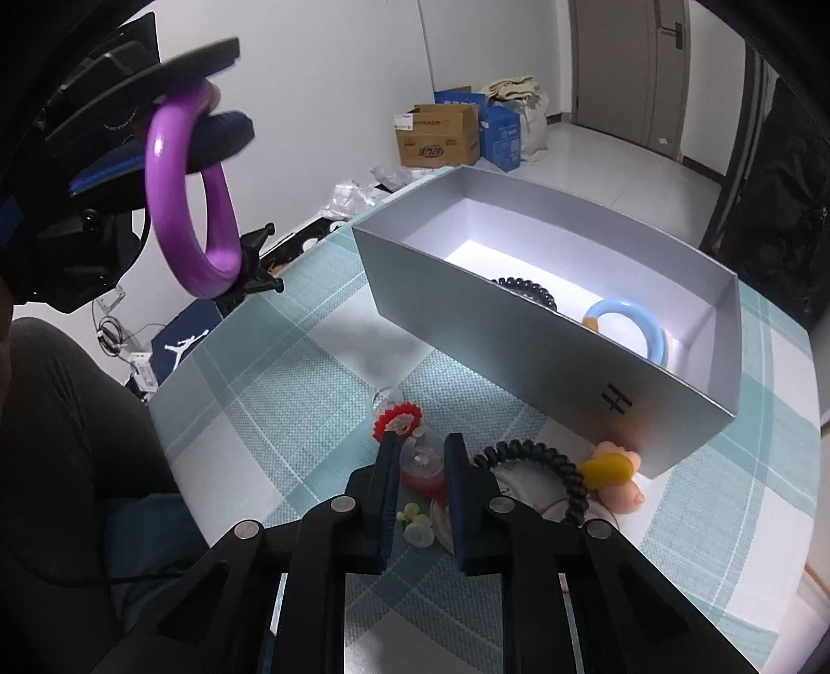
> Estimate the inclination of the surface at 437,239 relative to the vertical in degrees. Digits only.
2
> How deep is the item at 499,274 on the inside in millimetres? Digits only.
56
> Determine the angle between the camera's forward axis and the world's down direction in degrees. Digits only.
41
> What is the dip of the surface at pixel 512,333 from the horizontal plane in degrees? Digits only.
90
